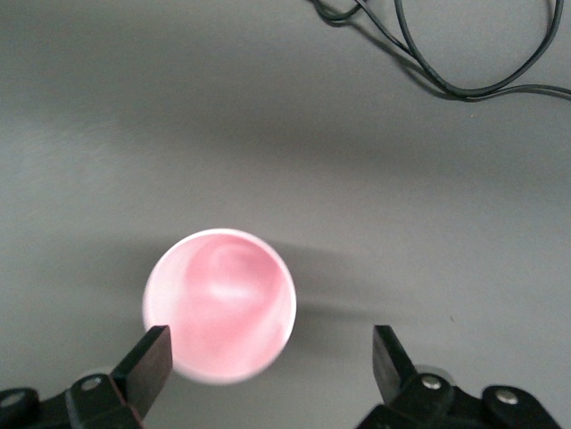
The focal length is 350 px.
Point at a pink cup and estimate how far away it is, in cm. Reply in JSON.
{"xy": [220, 286], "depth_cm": 23.5}
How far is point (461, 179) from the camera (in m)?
0.258
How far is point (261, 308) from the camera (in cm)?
23.0
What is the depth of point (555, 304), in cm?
25.9
